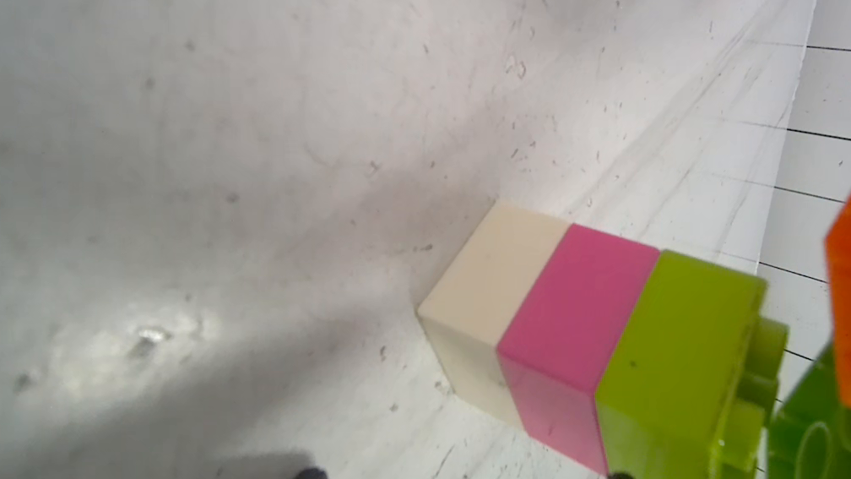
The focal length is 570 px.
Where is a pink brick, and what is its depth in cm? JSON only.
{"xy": [556, 345], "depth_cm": 10.2}
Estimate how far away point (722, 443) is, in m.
0.088
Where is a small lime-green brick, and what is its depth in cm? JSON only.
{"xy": [685, 394], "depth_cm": 9.1}
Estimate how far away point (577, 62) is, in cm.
14.5
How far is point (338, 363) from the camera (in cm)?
9.6
